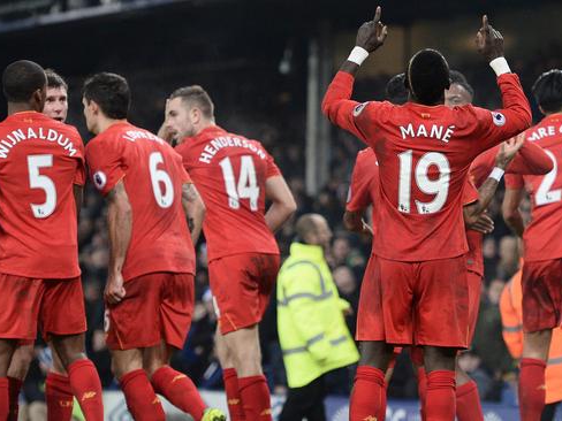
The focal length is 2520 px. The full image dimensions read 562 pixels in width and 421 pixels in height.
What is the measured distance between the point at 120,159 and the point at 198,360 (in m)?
13.0

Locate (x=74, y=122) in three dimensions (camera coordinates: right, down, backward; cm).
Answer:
(-349, -149, -4257)

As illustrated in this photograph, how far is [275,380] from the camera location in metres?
26.1

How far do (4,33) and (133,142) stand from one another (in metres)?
27.2

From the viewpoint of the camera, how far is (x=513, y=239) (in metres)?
24.6

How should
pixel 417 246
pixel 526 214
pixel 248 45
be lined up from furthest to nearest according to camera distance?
pixel 248 45 > pixel 526 214 > pixel 417 246

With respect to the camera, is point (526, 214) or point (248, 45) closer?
point (526, 214)

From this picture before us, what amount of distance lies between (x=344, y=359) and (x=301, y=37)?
857 inches

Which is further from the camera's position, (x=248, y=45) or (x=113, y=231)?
(x=248, y=45)

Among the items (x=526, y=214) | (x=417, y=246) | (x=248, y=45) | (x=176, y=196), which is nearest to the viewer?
(x=417, y=246)

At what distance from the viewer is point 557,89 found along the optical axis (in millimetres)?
16138

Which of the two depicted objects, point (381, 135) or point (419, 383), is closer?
point (381, 135)

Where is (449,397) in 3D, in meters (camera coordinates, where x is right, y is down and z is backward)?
(0.86, 0.95, -12.80)

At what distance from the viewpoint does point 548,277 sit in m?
15.8

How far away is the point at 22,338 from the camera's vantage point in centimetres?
1393

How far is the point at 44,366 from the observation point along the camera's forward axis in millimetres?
27591

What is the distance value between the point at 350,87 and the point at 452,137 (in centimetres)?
72

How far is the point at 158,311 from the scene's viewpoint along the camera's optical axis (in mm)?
14969

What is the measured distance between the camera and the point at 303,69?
42.3 metres

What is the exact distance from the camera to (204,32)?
136ft

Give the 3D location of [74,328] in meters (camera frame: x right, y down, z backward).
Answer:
(-1.17, 0.67, -14.26)

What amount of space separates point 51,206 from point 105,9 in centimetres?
2498

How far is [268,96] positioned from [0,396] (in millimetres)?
28757
